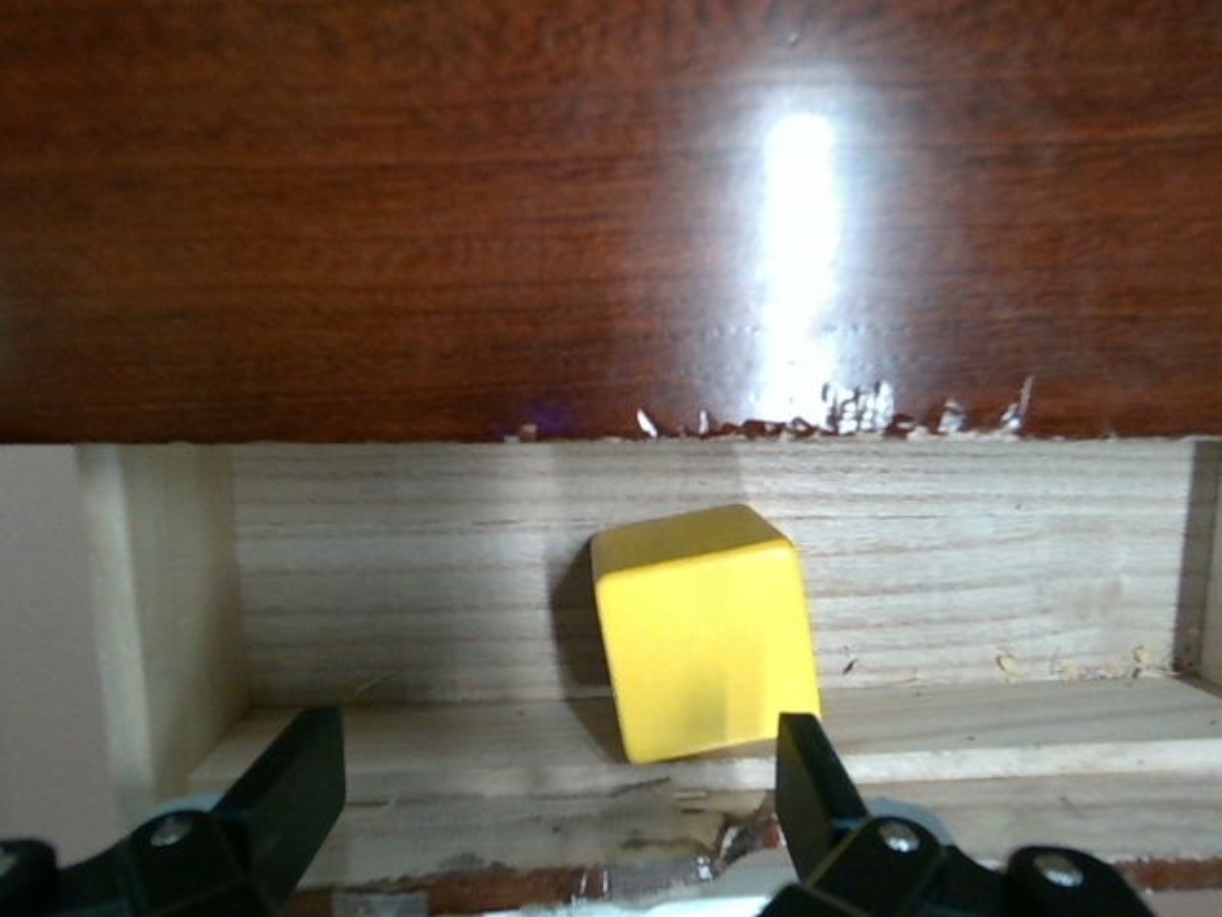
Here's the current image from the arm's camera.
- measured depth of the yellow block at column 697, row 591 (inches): 7.1
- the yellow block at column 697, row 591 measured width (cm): 5.0
